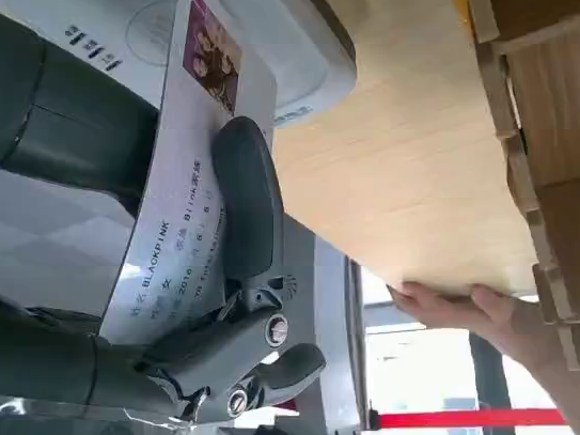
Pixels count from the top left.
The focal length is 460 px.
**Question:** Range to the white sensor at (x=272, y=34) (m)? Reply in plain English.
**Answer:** The camera is 0.162 m from the white sensor at (x=272, y=34).

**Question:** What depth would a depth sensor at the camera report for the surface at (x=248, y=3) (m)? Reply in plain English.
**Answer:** Roughly 0.149 m from the viewpoint.

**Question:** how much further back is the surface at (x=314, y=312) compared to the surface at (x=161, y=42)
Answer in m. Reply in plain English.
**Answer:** Estimated 1.117 m.

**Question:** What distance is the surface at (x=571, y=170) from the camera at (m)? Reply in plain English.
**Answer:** Estimated at 0.175 m.

